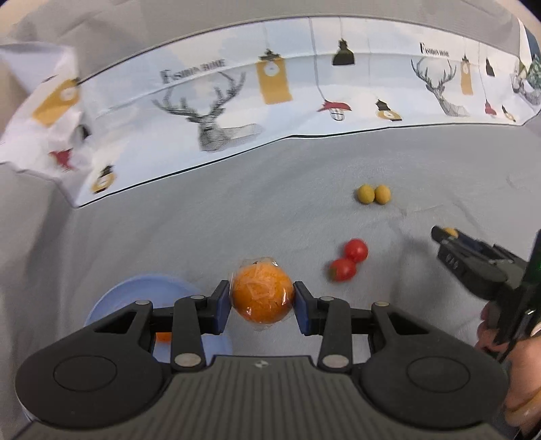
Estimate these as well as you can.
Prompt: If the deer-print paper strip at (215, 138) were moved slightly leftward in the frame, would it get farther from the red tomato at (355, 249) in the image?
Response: yes

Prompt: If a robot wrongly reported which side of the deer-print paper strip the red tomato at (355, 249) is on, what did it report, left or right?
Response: left

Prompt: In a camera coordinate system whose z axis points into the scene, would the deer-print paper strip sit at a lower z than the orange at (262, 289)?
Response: no

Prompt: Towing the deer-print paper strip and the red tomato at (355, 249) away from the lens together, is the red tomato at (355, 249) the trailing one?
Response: yes

